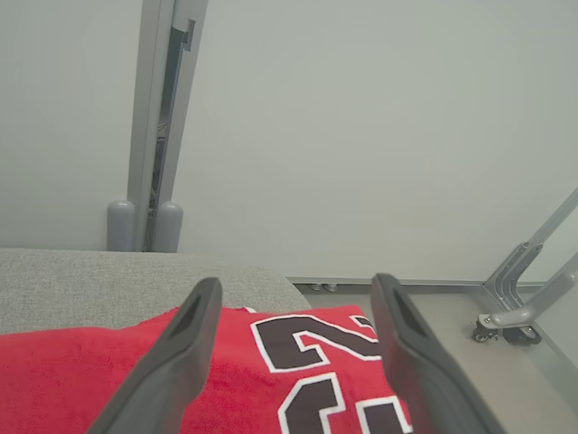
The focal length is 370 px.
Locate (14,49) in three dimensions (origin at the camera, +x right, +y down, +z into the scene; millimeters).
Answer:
(-305, -185, 428)

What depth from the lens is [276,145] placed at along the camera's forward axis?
592mm

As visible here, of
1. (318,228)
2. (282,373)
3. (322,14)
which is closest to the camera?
(282,373)

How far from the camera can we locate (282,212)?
676 millimetres

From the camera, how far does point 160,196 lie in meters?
0.590

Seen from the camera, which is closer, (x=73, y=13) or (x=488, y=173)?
(x=73, y=13)

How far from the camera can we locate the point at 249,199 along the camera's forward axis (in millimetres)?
641

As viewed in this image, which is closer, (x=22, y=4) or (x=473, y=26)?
(x=22, y=4)

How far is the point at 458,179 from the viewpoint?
2.453 ft

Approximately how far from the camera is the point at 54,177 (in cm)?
52.5

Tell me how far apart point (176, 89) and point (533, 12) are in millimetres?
533

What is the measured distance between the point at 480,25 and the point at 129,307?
0.601 meters

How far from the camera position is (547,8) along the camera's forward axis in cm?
57.7

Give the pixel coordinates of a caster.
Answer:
(523, 335)

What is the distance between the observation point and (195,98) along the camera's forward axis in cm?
51.7

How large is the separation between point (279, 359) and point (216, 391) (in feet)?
0.107

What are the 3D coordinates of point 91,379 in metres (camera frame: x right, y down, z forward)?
(-0.090, 0.074, 0.163)

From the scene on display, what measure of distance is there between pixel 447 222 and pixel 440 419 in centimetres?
82.0

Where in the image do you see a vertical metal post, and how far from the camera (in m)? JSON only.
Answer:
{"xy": [154, 102], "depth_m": 0.505}

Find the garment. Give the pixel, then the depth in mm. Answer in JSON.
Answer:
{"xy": [59, 390], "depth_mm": 161}
